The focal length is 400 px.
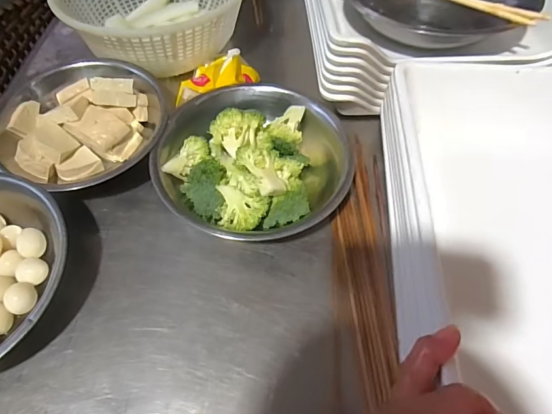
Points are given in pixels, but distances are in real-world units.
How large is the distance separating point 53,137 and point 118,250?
0.478 feet

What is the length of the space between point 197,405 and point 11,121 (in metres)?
0.340

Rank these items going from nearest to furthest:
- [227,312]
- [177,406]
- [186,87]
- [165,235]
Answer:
[177,406] < [227,312] < [165,235] < [186,87]

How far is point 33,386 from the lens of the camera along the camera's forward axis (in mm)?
286

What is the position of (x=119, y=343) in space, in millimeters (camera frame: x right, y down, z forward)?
(-128, 111, 312)

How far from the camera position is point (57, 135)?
392 millimetres

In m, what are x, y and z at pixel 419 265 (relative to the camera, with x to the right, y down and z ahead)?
(0.101, 0.042, 0.312)

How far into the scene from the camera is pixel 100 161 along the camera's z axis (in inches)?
15.63

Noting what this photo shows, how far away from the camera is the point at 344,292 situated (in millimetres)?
356

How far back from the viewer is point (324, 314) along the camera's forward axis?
346 mm

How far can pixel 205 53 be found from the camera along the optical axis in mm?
465

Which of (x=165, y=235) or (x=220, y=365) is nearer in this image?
(x=220, y=365)

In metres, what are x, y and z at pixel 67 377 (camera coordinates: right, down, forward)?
(-0.163, 0.132, 0.293)

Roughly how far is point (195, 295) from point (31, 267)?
143 millimetres

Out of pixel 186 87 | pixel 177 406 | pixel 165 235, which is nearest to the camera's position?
pixel 177 406

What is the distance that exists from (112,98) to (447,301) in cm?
35.6

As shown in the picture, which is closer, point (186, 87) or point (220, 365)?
point (220, 365)

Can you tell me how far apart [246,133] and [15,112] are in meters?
0.253

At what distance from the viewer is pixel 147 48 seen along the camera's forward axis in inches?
16.44

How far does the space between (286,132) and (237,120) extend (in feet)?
0.163

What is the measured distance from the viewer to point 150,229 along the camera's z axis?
373mm

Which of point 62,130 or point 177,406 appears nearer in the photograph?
point 177,406

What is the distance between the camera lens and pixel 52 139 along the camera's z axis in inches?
15.22
